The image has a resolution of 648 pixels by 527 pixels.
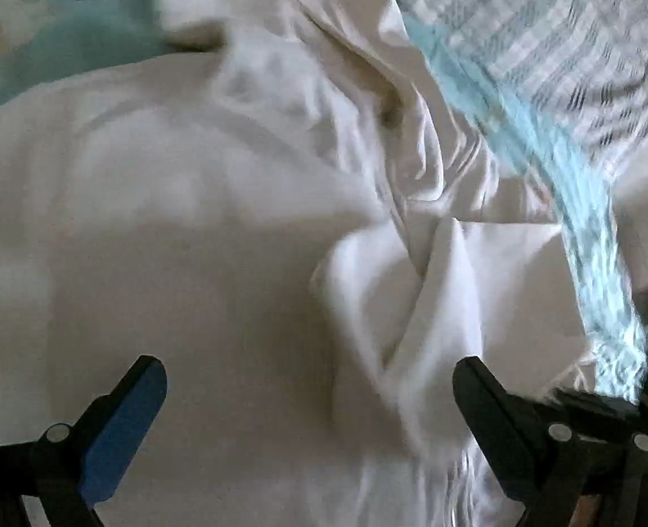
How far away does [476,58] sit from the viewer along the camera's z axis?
0.35 m

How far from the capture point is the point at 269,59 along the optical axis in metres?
0.20

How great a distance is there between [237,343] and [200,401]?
0.03 meters

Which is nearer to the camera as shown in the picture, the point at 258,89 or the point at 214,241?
the point at 214,241

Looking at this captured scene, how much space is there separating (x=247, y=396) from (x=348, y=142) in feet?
0.49

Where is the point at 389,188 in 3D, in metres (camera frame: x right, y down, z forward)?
(0.043, -0.048, 0.220)

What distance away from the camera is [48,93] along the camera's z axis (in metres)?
0.12

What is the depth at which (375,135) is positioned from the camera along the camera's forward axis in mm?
226

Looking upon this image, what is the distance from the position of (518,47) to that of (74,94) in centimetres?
50.2

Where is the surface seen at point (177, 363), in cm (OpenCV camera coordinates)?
(-5.6, 3.9, 12.2)

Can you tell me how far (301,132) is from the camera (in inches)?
7.04

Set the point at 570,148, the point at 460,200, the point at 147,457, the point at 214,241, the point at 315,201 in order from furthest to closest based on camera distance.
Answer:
the point at 570,148 → the point at 460,200 → the point at 315,201 → the point at 214,241 → the point at 147,457

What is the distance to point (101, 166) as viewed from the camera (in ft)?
0.40

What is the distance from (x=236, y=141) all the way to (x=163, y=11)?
120 millimetres

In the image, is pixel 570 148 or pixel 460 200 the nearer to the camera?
pixel 460 200

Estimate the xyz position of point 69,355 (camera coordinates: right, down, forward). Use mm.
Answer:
(-93, 34, 99)

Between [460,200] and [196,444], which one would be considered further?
[460,200]

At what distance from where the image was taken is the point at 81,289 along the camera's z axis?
0.11 meters

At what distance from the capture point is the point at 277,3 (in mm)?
216

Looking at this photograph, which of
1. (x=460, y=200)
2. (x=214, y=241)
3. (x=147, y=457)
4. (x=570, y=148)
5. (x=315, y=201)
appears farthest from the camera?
(x=570, y=148)

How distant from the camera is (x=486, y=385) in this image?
84mm

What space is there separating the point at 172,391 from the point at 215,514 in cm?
5.5

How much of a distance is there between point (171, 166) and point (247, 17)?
0.15 metres
